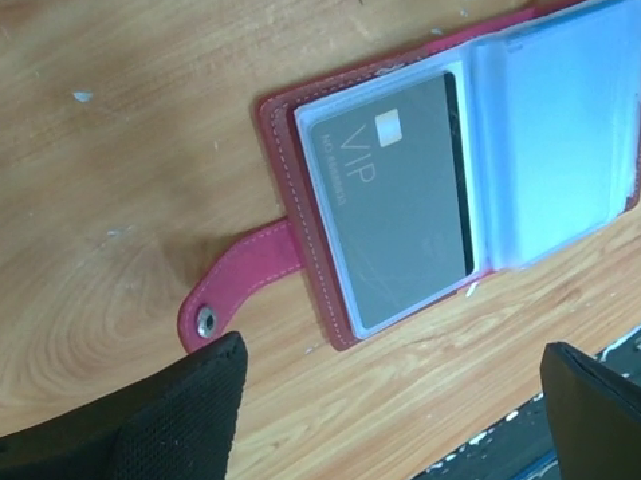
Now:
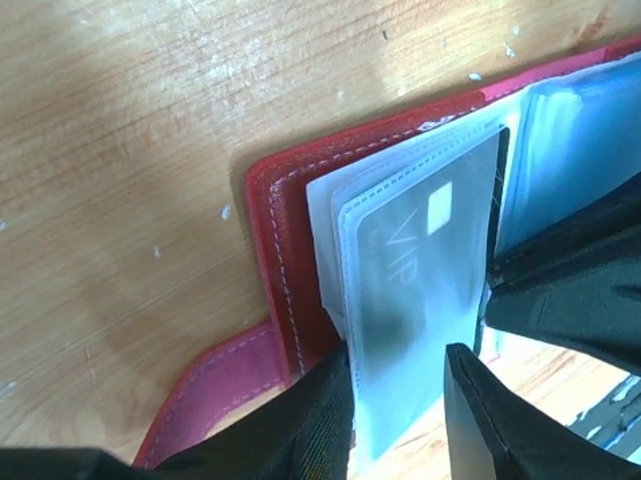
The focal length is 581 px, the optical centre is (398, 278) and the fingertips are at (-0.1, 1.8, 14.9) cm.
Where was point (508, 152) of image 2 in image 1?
[457, 92]
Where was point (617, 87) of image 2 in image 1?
[546, 37]
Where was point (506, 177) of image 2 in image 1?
[460, 113]
